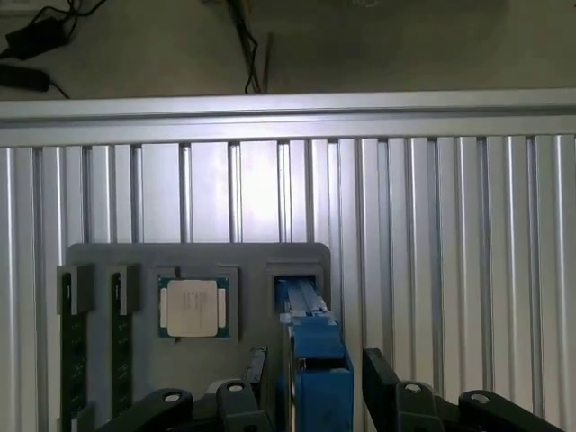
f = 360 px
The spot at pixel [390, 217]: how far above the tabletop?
It's 0.000m up.
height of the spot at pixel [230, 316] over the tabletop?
Its height is 0.017m.
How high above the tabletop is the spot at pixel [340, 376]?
It's 0.162m up.
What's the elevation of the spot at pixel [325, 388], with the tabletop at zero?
It's 0.161m up.
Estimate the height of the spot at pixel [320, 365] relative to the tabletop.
It's 0.161m up.
